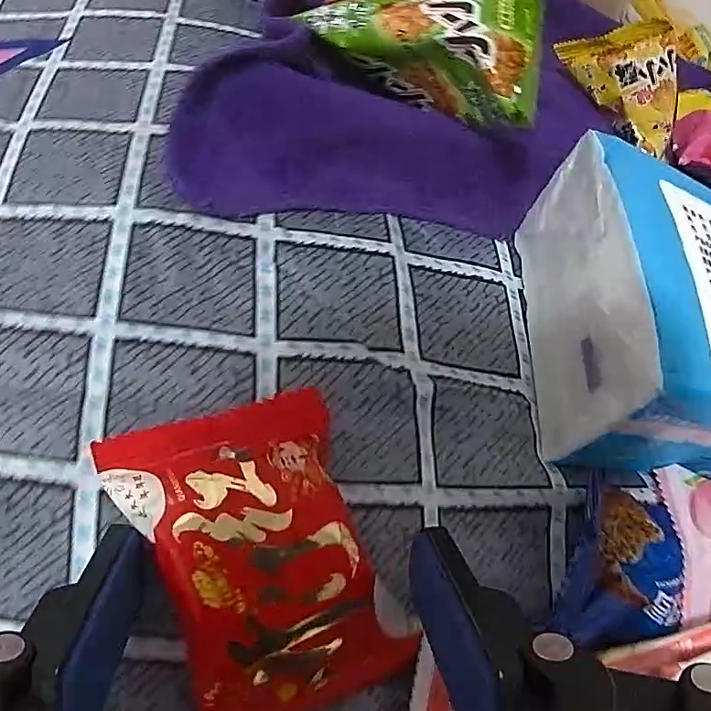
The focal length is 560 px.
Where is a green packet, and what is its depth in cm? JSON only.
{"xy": [443, 25], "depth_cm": 12.2}
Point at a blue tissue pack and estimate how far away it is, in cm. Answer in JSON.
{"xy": [698, 307], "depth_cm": 11.4}
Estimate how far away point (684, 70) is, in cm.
27.0
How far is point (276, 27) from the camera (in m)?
0.147
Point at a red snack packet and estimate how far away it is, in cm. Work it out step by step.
Location: (264, 565)
Endpoints: (170, 597), (353, 525)
Size in pixels = √((353 - 170)² + (597 - 525)²) = 197 px
Real size ≈ 4.1 cm
Distance = focal length · real size / size in pixels = 560 · 4.1 / 197 = 11.7 cm
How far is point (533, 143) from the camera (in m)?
0.212
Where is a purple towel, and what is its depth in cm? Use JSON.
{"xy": [314, 134], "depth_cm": 15.1}
